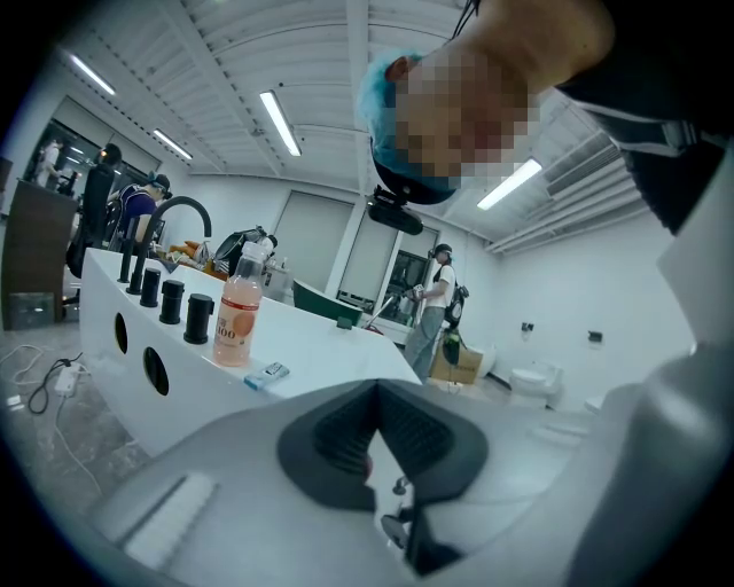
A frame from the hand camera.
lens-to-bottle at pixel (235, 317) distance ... 0.2 m.
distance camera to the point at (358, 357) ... 0.5 m.
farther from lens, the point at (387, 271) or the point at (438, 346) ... The point at (387, 271).
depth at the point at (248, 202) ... 3.1 m.
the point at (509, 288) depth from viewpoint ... 2.8 m.
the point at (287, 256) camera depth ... 3.2 m.
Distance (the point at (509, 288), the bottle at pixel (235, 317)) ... 3.8 m.
